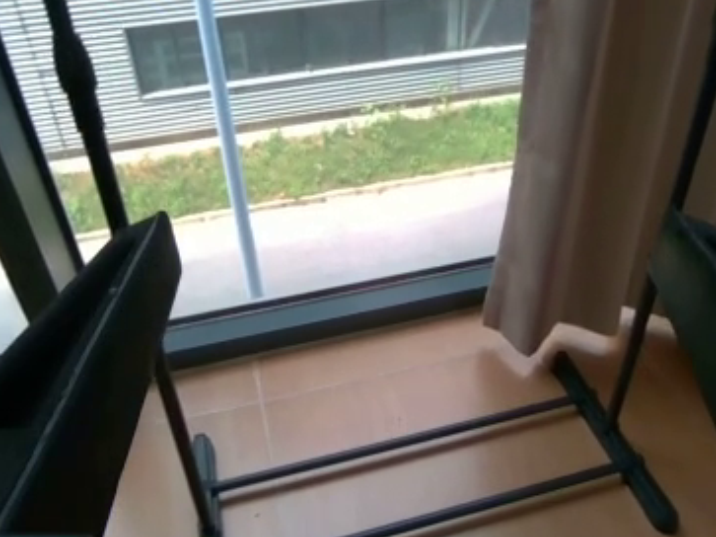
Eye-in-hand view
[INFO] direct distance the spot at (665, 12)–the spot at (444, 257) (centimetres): 76
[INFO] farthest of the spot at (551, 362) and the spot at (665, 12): spot at (551, 362)
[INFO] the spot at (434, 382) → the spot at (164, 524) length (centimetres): 61
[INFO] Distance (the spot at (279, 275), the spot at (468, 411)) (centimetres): 53
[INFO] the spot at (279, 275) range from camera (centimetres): 152
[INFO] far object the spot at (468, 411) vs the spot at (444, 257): spot at (444, 257)
